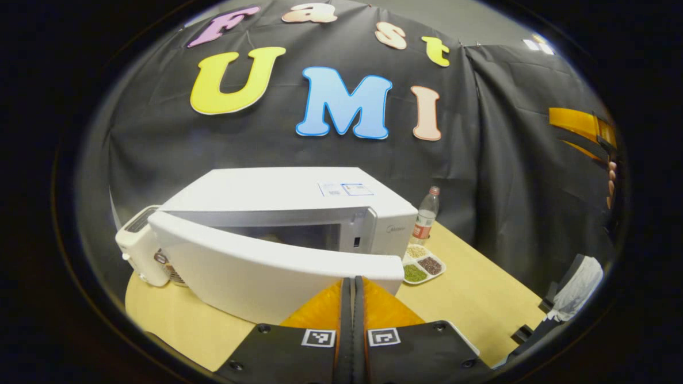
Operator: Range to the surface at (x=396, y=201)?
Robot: Approximately 30.2 cm.
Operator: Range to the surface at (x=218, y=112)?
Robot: Approximately 45.0 cm.
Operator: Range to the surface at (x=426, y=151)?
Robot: Approximately 75.9 cm.
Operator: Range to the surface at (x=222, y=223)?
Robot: Approximately 22.7 cm.
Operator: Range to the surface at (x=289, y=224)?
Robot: Approximately 25.9 cm.
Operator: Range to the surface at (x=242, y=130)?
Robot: Approximately 51.6 cm.
